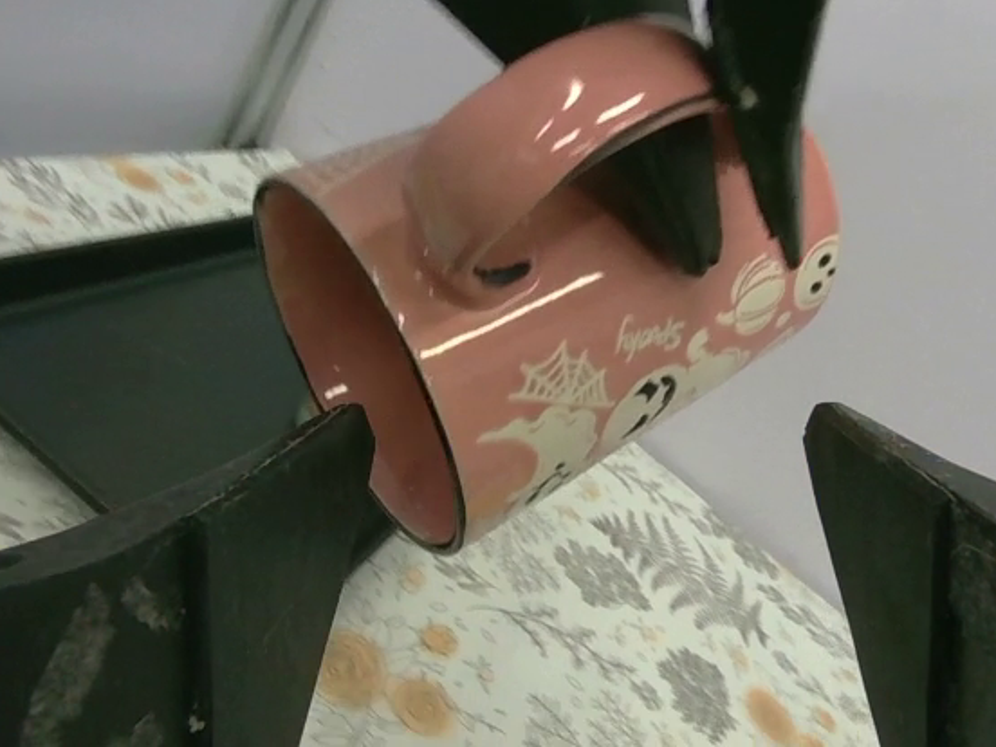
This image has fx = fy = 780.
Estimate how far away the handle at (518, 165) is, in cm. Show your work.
Actual size ~ 5.1 cm
Opposite edges: (424, 251), (674, 27)
Size in pixels = sqrt((674 - 424)**2 + (251 - 27)**2) = 336 px
Depth = focal length * actual size / size in pixels = 780 * 5.1 / 336 = 11.8 cm
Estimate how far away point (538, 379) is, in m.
0.139
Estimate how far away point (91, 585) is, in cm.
6.8
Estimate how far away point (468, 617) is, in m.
0.419
